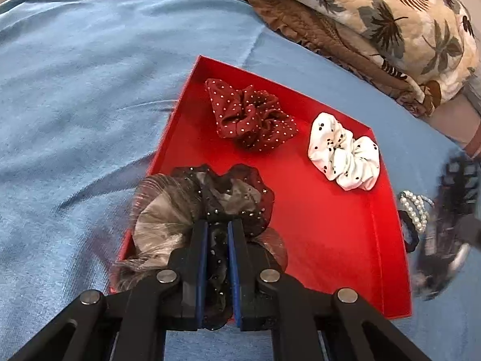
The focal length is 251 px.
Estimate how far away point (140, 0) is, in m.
0.383
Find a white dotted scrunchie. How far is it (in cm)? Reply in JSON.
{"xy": [344, 152], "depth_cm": 23.9}
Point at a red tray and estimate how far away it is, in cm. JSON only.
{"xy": [342, 256], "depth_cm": 19.5}
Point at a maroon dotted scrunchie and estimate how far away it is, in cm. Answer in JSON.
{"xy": [249, 117], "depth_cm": 19.9}
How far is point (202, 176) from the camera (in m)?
0.134
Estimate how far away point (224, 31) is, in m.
0.387
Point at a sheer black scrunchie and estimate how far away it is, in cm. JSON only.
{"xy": [205, 199], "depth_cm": 12.2}
